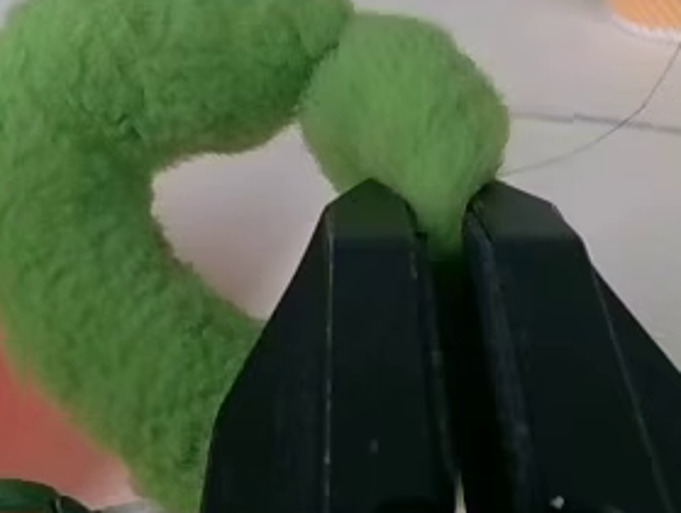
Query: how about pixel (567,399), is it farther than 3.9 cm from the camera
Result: Yep.
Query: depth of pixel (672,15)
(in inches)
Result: 11.9 in.
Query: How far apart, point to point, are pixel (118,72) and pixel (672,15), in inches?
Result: 9.7 in.
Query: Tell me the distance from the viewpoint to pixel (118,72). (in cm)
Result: 10.1 cm.
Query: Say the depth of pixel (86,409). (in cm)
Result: 9.6 cm.
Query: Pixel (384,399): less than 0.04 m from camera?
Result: Nope.
